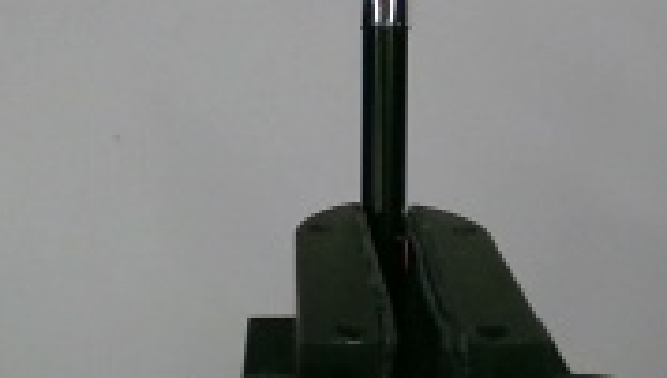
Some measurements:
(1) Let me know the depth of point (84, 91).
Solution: 23 cm
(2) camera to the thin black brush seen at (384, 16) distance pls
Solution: 8 cm
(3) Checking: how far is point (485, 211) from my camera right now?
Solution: 20 cm
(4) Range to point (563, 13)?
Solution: 23 cm
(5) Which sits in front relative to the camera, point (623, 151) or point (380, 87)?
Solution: Point (380, 87)
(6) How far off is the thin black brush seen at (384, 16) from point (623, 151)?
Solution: 14 cm
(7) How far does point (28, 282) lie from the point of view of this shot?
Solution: 20 cm
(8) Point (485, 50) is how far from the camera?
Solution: 22 cm
